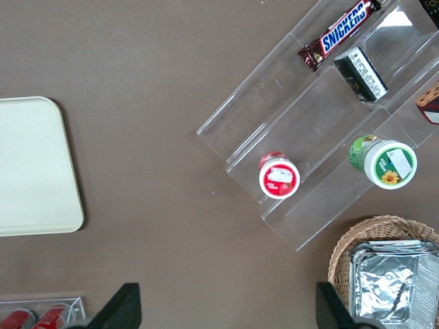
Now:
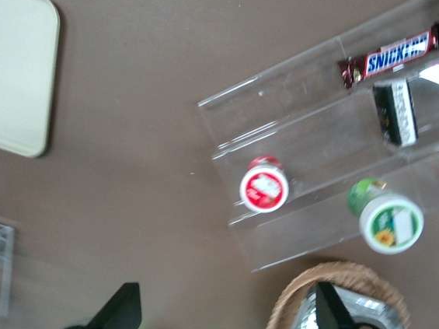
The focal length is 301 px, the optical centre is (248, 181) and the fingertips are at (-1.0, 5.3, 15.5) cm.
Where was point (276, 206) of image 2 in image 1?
[294, 189]
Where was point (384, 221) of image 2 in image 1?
[383, 165]
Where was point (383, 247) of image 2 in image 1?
[392, 186]
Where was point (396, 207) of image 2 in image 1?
[388, 150]
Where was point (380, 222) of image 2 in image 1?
[381, 167]
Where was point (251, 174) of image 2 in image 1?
[264, 171]
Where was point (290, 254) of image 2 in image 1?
[322, 225]
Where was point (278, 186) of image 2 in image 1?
[289, 172]
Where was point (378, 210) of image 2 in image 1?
[375, 158]
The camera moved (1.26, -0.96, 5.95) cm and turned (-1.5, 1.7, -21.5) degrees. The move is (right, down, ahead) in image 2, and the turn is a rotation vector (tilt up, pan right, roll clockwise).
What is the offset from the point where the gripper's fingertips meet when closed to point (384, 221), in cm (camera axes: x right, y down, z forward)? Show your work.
Same point in image 1: (383, 165)
Lens distortion: small
With the camera's turn undone = (383, 165) rotated by (1.5, -1.7, 21.5) degrees = (371, 206)
Shift in y = 206 - 221 = -15 px
Pixels from centre = 206 - 181 = 25 px
Depth = (focal length * move down - pixels from centre * move ahead) / shift = (301 * (-0.96) - 25 * 5.95) / (-15) = (-288.96 - 148.75) / (-15) = -437.71 / (-15) = 29.2 cm
Right of the camera = (x - centre x) * depth / focal length = (384 - 248) * 29.2 / 301 = 13.2 cm
Down from the camera = (y - centre y) * depth / focal length = (221 - 181) * 29.2 / 301 = 3.9 cm
Offset = (right, down, depth) - fingertips = (13.2, 3.9, 29.2) - (-1.0, 5.3, 15.5) = (14.2, -1.4, 13.7) cm
Between the fingers? no
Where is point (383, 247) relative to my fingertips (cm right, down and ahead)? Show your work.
Same point in image 1: (392, 186)
Lens distortion: small
With the camera's turn undone = (392, 186) rotated by (1.5, -1.7, 21.5) degrees = (371, 228)
Shift in y = 228 - 247 = -19 px
Pixels from centre = 228 - 181 = 47 px
Depth = (focal length * move down - pixels from centre * move ahead) / shift = (301 * (-0.96) - 47 * 5.95) / (-19) = (-288.96 - 279.65) / (-19) = -568.61 / (-19) = 29.9 cm
Right of the camera ≈ 13.6 cm
Down from the camera ≈ 6.6 cm
Offset = (right, down, depth) - fingertips = (13.6, 6.6, 29.9) - (-1.0, 5.3, 15.5) = (14.6, 1.3, 14.4) cm
Between the fingers? no
